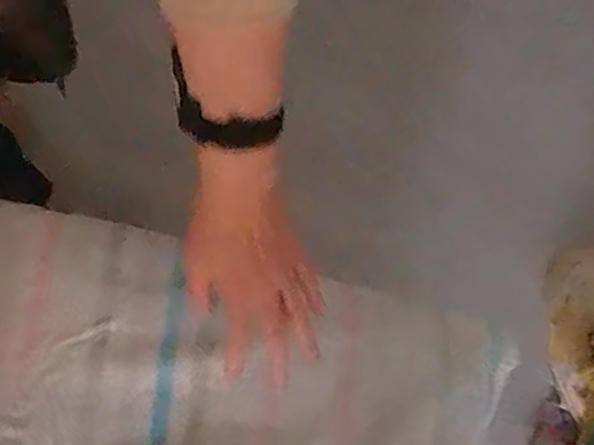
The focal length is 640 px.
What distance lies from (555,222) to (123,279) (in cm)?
99.3

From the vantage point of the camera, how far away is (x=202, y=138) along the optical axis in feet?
1.51

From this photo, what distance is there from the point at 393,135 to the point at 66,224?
1.01m

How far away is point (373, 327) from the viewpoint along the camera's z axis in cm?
66.9

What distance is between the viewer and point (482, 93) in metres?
1.45

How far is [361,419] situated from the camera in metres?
0.60

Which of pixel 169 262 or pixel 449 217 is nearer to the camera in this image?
pixel 169 262

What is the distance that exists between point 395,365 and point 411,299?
0.297ft

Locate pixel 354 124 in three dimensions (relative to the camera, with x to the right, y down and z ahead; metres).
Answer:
(0.130, -0.232, 1.591)

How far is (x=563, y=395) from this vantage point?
3.789 ft

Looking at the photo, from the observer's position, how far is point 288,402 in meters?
0.60

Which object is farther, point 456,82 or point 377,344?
point 456,82

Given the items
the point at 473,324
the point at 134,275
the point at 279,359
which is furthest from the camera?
the point at 473,324

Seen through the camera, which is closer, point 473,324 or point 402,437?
point 402,437

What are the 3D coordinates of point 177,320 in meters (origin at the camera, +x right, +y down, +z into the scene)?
(-0.117, 0.097, 0.613)

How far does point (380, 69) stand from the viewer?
151.9cm

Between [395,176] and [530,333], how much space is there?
0.47m

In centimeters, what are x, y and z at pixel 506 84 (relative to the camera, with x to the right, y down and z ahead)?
(43.2, -28.6, 144.2)

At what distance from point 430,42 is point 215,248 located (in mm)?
1104

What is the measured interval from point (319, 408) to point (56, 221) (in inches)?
12.99

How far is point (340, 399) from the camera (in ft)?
2.00

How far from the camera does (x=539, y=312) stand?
1245 millimetres

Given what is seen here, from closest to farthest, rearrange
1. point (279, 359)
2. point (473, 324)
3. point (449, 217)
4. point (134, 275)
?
point (279, 359) → point (134, 275) → point (473, 324) → point (449, 217)
